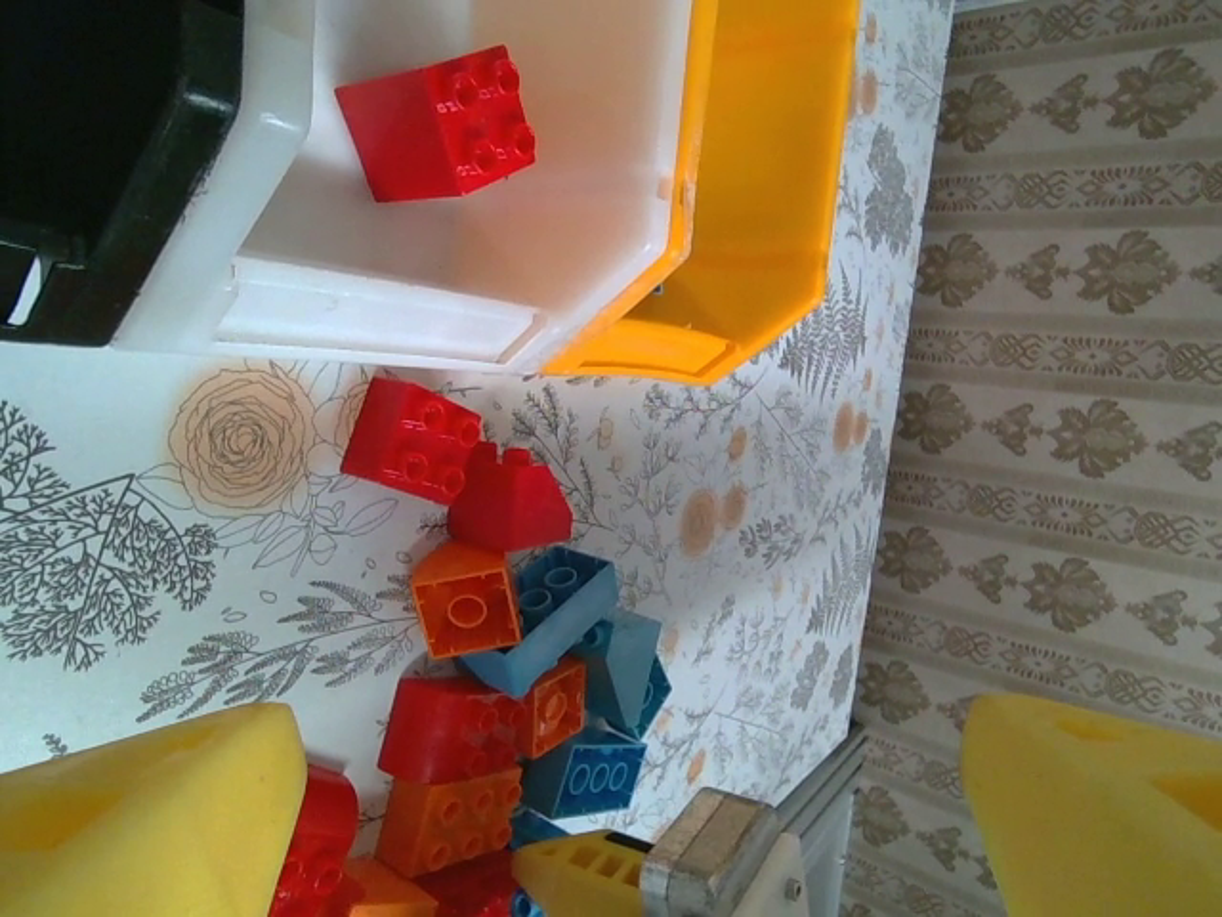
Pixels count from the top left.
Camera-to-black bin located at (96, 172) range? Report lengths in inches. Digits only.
4.8
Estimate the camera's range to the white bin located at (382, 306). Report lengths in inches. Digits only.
7.2
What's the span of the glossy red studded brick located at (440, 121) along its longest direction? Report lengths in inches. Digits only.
1.9
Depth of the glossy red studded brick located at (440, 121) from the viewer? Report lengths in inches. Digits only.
7.4
